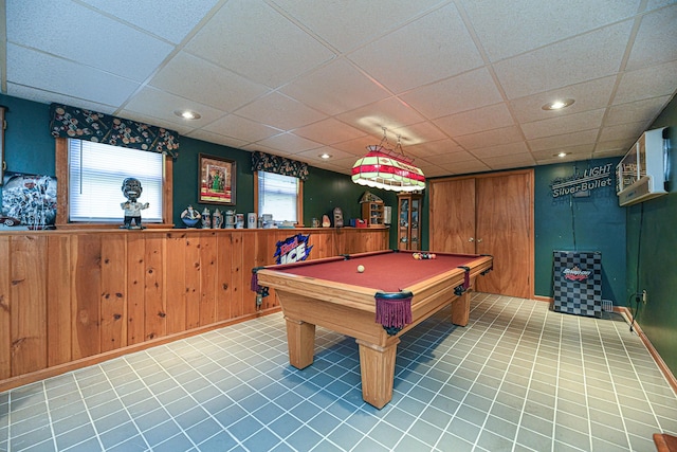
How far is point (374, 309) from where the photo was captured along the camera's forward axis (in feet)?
5.82

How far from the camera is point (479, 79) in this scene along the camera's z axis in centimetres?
213

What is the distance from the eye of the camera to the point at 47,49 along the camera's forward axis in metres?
1.78

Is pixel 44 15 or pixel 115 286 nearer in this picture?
pixel 44 15

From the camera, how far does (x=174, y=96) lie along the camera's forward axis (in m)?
2.46

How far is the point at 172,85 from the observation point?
226 centimetres

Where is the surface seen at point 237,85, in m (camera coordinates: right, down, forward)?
(-0.82, -1.14, 2.27)

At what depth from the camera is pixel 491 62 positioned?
191cm

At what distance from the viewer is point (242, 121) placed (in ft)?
10.0

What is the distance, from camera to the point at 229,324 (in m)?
3.74

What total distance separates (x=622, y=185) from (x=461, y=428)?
4142mm

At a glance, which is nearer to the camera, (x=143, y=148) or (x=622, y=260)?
(x=143, y=148)

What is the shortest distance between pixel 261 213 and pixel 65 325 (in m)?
2.58

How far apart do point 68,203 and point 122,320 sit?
1.27 m

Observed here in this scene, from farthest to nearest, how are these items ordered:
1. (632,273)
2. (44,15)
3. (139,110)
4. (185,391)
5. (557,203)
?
(557,203)
(632,273)
(139,110)
(185,391)
(44,15)

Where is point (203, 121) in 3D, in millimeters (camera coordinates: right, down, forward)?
(-1477, -1147, 3066)

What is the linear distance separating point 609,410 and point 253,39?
3.49 meters

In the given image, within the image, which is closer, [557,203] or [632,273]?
[632,273]

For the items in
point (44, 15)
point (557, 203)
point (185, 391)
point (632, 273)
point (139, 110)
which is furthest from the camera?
point (557, 203)

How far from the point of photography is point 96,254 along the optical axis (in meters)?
2.71

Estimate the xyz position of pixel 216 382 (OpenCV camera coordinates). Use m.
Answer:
(-1.03, 1.32, 2.36)

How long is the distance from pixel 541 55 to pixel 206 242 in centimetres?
368

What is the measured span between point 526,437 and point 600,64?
2.49m
